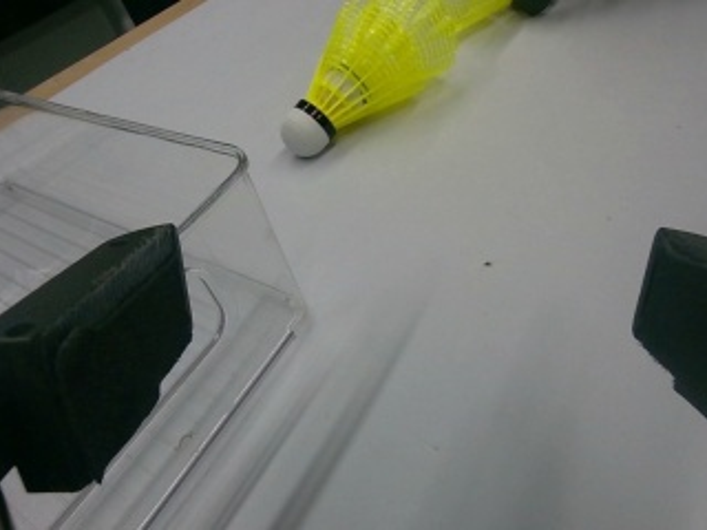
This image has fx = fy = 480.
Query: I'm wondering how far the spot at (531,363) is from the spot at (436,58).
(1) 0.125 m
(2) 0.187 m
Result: 2
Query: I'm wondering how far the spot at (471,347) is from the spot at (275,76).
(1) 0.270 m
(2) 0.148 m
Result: 1
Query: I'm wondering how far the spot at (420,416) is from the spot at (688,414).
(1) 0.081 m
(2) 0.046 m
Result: 1
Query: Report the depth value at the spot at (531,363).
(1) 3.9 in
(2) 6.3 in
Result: 2
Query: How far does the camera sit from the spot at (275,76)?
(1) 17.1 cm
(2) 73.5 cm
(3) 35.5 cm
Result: 3
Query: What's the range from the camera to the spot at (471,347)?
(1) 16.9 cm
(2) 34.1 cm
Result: 1
